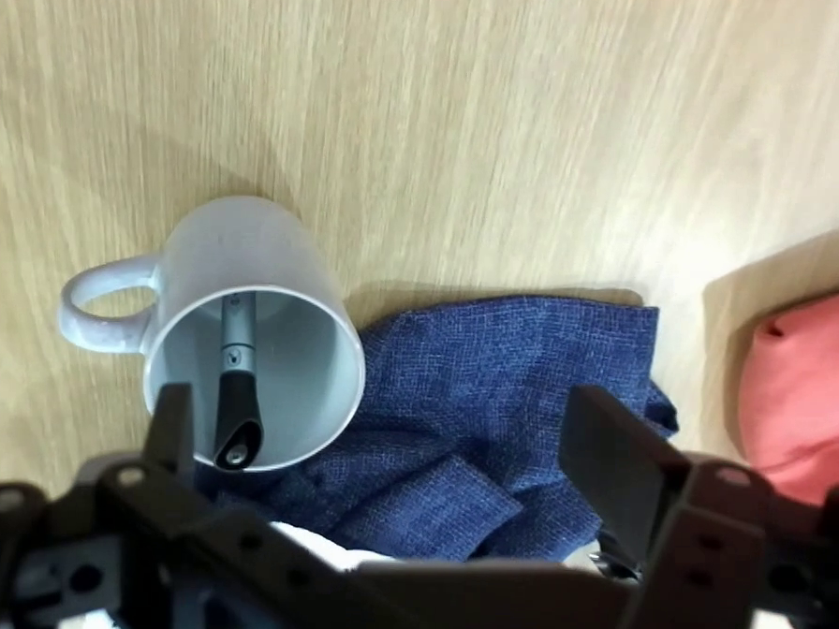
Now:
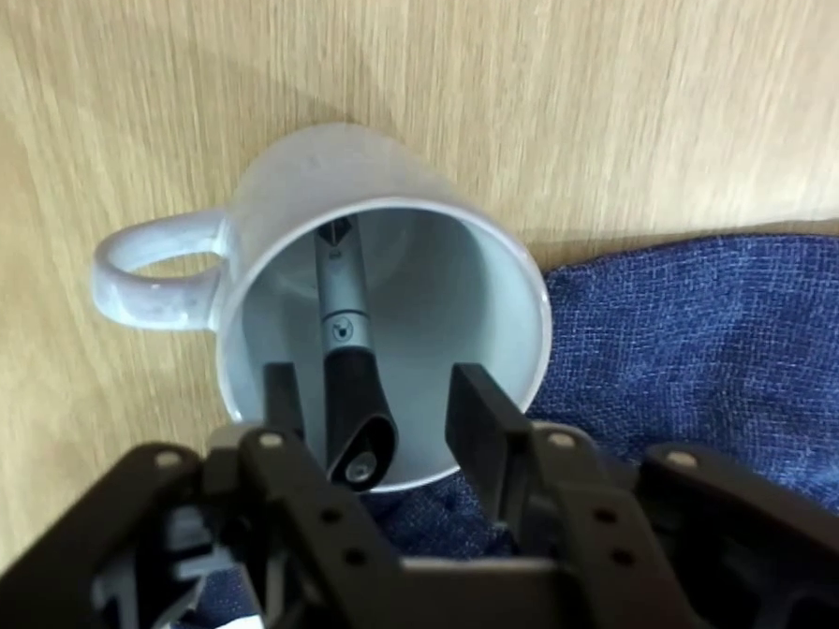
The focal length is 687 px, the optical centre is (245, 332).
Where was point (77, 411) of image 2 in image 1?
[30, 393]
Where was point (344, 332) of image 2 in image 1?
[235, 359]
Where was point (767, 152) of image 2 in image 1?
[560, 238]
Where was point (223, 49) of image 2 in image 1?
[165, 132]
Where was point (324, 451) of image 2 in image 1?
[213, 440]
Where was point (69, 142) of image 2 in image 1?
[41, 190]
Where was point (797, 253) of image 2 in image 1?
[578, 312]
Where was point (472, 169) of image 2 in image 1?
[348, 234]
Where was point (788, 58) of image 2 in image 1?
[575, 175]
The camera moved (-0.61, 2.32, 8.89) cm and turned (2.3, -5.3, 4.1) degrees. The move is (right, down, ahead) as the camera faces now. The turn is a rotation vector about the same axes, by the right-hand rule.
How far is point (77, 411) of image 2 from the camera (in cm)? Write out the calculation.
Same point in image 1: (30, 393)
Lens distortion: small
Corrected for the turn = (30, 393) rotated by (-2.3, 5.3, -4.1) degrees = (103, 432)
Disparity in x = 103 - 77 = 26 px
Pixels from centre = 103 - 245 = -142 px
Depth = (focal length * move right - pixels from centre * move ahead) / disparity = (687 * (-0.61) - (-142) * 8.89) / 26 = (-419.07 - (-1262.38)) / 26 = 843.31 / 26 = 32.4 cm
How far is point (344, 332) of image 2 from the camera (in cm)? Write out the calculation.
Same point in image 1: (235, 359)
Lens distortion: small
Corrected for the turn = (235, 359) rotated by (-2.3, 5.3, -4.1) degrees = (302, 385)
Disparity in y = 385 - 332 = 53 px
Pixels from centre = 385 - 332 = 53 px
Depth = (focal length * move down - pixels from centre * move ahead) / disparity = (687 * 2.32 - 53 * 8.89) / 53 = (1593.84 - 471.17) / 53 = 1122.67 / 53 = 21.2 cm
